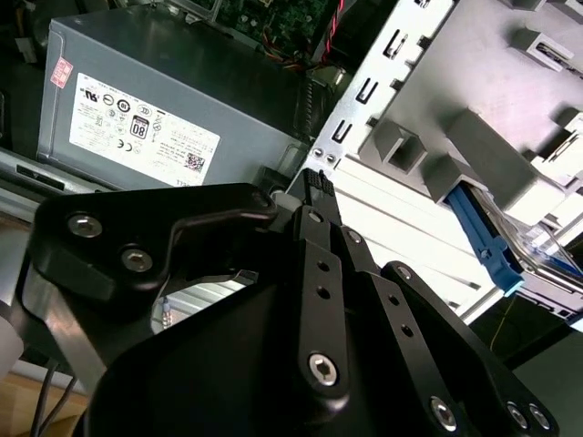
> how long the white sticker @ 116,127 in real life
Maybe 77mm.
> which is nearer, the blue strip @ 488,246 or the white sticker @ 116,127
The closer one is the white sticker.
